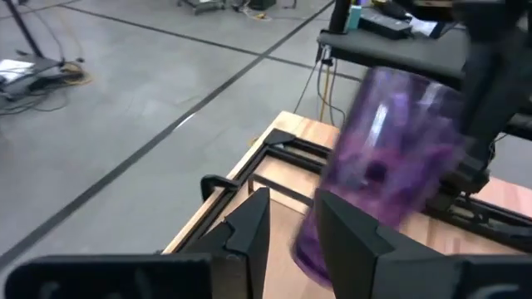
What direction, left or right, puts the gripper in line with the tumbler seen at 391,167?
right
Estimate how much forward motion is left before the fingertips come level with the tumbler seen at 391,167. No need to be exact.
around 7 cm
